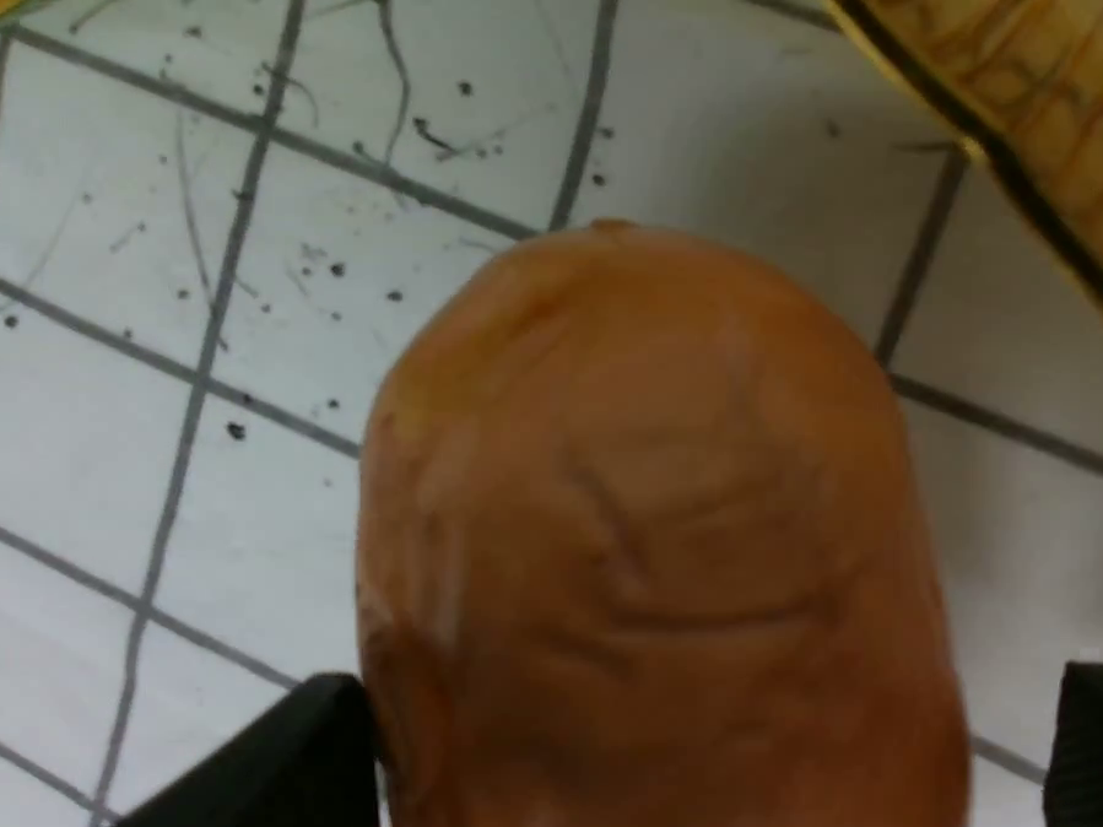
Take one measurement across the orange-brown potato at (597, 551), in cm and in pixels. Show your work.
Actual size ≈ 5.5 cm
Endpoints: (357, 551), (931, 551)
Apparent size = 931 − 357 = 574 px
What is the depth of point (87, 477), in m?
0.182
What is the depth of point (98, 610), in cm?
18.5
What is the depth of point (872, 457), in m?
0.101
